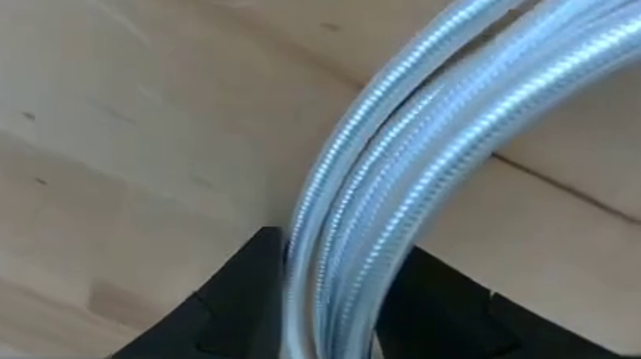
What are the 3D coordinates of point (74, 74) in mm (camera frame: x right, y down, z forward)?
(-41, -18, 84)

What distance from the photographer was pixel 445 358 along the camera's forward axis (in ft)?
0.251

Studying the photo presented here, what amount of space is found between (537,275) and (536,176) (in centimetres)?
2.2

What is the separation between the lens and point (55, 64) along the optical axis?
8.3 cm

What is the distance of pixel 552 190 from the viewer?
3.59 inches

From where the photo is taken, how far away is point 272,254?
0.294 ft

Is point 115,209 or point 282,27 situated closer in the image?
point 282,27

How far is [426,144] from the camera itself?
84 millimetres

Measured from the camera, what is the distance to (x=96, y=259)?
0.348 feet

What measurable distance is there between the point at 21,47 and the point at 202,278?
55 mm

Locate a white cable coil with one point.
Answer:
(501, 122)

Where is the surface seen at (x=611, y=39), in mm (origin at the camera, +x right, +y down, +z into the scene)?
(42, -20, 77)

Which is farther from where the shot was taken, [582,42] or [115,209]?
[115,209]

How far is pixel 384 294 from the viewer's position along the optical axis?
8.8 cm

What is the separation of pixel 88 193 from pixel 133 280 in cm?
2.2

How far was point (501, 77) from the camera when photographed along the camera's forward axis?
3.16 inches

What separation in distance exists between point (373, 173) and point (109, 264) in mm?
59
